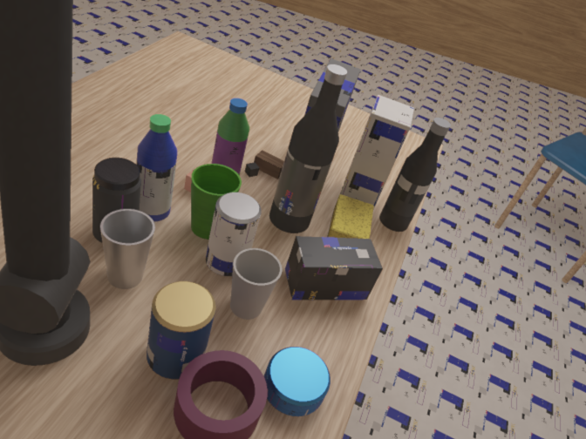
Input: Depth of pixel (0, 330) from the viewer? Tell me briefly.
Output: Its depth is about 24.8 inches.
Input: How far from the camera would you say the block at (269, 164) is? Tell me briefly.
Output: Roughly 40.1 inches.
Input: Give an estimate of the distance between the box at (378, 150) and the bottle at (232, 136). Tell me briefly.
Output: That's roughly 10.1 inches.
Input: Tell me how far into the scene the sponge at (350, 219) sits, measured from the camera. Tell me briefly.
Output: It's 36.7 inches away.
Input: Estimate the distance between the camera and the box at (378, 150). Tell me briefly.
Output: Estimated at 36.2 inches.
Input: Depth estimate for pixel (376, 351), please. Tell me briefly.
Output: Maybe 69.9 inches.
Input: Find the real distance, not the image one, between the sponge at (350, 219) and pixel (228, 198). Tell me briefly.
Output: Somewhere around 10.3 inches.
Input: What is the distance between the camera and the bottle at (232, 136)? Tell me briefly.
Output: 36.0 inches from the camera.
